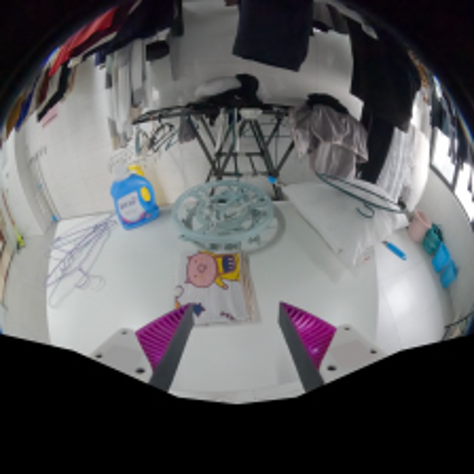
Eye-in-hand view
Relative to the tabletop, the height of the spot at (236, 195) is 6.0 centimeters.
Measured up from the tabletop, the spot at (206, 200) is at 5.5 centimeters.
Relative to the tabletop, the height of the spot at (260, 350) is 0.0 centimeters.
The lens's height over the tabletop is 39.3 centimeters.
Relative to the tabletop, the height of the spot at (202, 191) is 6.1 centimeters.
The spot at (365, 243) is 9.4 centimeters above the tabletop.
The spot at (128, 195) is 12.8 centimeters above the tabletop.
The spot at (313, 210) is 9.3 centimeters above the tabletop.
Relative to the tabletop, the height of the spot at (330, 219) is 10.0 centimeters.
